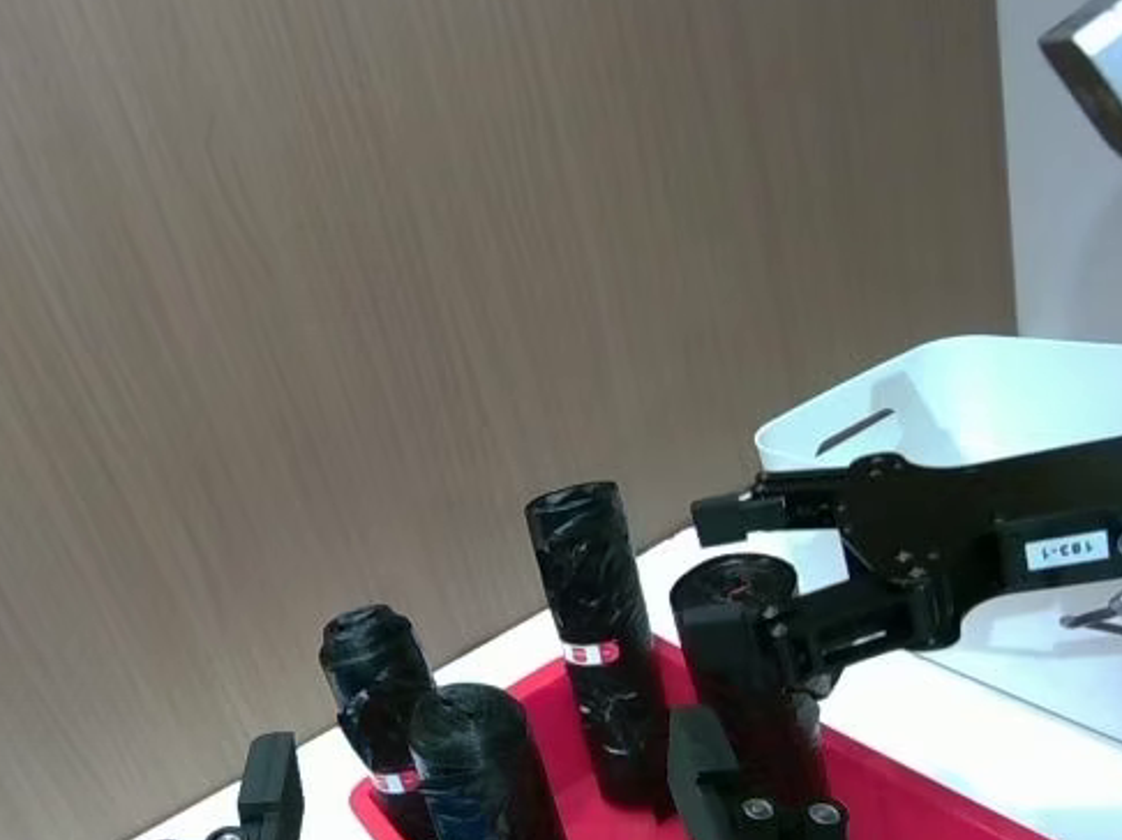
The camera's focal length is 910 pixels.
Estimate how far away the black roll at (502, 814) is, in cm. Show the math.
Real span ≈ 4.1 cm
Edges: (439, 835), (553, 798)
Span in pixels = √((553 − 439)² + (835 − 798)²) = 120 px
Distance from the camera = focal length × real span ÷ span in pixels = 910 × 4.1 ÷ 120 = 31.1 cm
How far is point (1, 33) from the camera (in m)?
0.450
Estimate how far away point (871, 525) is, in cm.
28.8
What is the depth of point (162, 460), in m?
0.526
